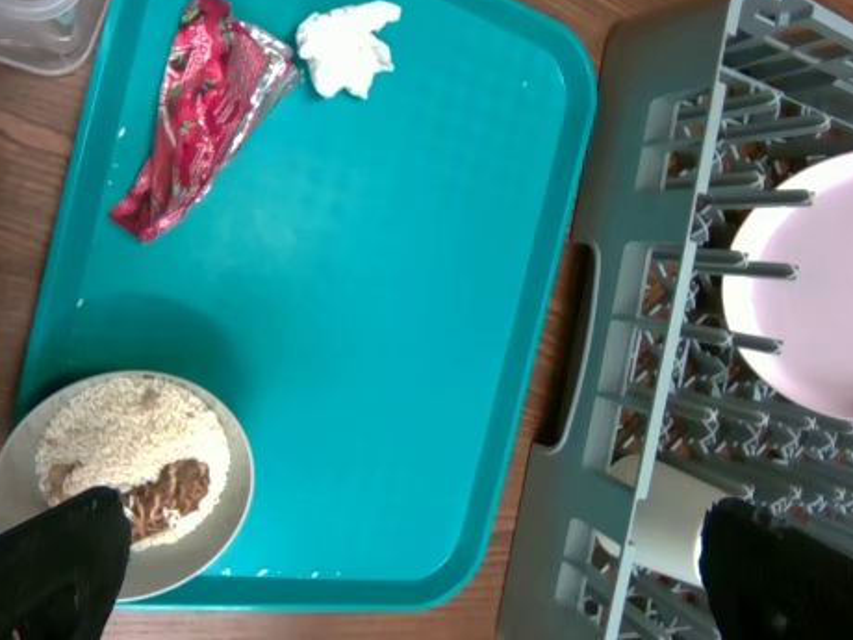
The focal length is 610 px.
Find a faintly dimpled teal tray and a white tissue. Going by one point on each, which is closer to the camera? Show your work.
Faintly dimpled teal tray: at (338, 294), depth ≈ 38.0 cm
White tissue: at (343, 52), depth ≈ 33.8 cm
Comparison: 33.8 < 38.0
Closer to the camera: white tissue
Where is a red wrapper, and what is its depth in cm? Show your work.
Position in the image: (232, 73)
Edges: (114, 220), (254, 26)
Span in pixels = √((254 - 114)² + (220 - 26)²) = 239 px
Actual span ≈ 12.7 cm
Distance = focal length · actual span / span in pixels = 610 · 12.7 / 239 = 32.4 cm
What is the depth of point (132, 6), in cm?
31.1
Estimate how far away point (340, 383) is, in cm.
38.7
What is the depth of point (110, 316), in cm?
32.8
